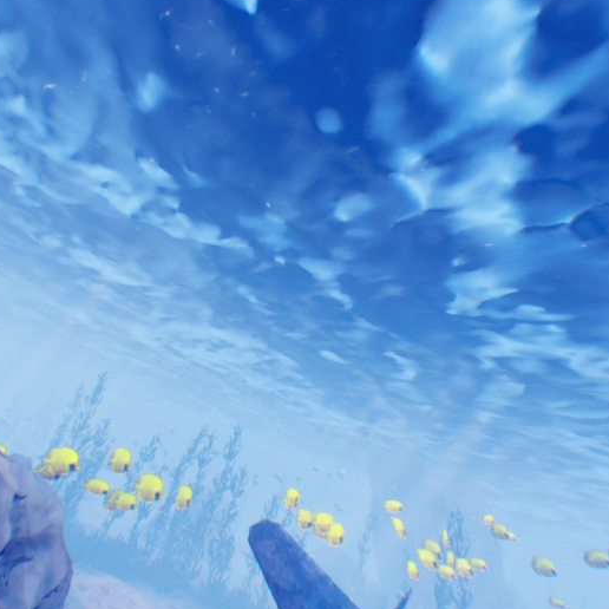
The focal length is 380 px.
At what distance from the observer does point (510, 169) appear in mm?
8753

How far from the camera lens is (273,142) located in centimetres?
991

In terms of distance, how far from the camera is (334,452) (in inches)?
1864

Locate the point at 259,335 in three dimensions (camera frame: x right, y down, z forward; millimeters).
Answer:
(-2717, 1768, 22152)

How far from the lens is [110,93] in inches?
394

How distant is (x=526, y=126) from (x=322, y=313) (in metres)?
11.1

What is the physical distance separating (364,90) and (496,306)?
8.77m

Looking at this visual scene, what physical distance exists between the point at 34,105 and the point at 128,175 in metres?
3.28

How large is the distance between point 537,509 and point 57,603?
44.6 meters

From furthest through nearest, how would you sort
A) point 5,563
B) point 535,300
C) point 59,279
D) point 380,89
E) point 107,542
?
1. point 59,279
2. point 107,542
3. point 535,300
4. point 380,89
5. point 5,563

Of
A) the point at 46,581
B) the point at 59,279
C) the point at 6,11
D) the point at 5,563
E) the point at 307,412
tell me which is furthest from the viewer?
the point at 307,412

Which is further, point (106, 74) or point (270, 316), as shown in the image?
point (270, 316)

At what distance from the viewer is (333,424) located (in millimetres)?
35104

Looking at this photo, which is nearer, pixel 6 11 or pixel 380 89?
pixel 380 89

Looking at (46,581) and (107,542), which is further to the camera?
(107,542)

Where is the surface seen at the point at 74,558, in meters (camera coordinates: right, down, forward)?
(-10.25, 11.25, 16.95)

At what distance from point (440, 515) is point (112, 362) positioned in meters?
36.5

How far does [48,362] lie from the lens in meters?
59.4

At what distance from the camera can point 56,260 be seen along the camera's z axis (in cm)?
2160

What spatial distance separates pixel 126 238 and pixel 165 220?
138 inches

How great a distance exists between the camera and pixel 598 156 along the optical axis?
7973 mm

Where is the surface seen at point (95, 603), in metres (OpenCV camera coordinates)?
(-6.47, 9.15, 11.83)

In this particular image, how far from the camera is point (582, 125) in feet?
24.7
